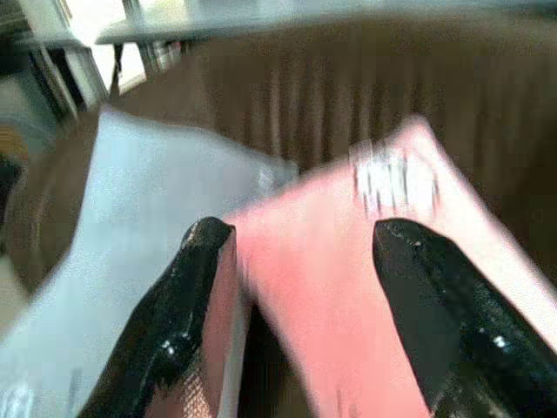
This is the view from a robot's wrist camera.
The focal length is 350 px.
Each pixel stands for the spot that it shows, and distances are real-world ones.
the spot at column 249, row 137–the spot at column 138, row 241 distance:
23.2 cm
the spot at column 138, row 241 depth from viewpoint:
32.9 cm
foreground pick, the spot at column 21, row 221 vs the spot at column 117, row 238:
the spot at column 117, row 238
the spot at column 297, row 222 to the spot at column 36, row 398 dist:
27.2 cm
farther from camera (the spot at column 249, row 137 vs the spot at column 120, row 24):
the spot at column 120, row 24
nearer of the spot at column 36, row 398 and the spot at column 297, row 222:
the spot at column 36, row 398
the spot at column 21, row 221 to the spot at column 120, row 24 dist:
62.8 cm
